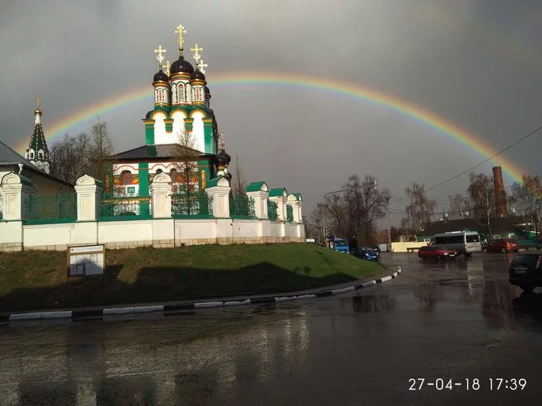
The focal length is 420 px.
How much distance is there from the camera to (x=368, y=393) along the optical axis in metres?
4.62

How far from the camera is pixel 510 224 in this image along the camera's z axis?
7312 centimetres

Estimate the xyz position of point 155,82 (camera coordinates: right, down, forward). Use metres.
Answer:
(-12.96, -13.52, 46.78)

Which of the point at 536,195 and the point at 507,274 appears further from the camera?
the point at 536,195

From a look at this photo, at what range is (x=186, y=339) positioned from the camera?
7.89 metres

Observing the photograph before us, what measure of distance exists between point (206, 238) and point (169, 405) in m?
14.6

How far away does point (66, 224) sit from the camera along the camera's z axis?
1736 cm

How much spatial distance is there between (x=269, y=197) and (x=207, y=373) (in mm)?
18941

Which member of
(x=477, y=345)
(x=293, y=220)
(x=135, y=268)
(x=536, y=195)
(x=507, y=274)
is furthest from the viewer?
(x=536, y=195)

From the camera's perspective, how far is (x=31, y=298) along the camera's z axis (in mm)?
13930

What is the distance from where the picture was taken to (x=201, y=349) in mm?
6910

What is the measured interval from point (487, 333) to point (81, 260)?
43.1ft

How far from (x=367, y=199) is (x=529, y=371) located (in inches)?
2380

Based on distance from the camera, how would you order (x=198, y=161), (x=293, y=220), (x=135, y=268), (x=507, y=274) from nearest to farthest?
(x=135, y=268) < (x=507, y=274) < (x=293, y=220) < (x=198, y=161)

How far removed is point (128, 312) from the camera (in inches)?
488

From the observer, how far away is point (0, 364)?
661 centimetres

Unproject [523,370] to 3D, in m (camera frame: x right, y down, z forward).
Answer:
(3.16, 2.10, 5.25)

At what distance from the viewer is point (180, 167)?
31328 mm

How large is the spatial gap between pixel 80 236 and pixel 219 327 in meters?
10.8

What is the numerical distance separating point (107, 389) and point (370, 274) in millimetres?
17340

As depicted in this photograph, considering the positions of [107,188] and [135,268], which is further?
[107,188]

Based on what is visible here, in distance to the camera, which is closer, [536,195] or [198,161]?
[198,161]

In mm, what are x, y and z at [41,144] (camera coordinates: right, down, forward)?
(-29879, -7659, 54375)
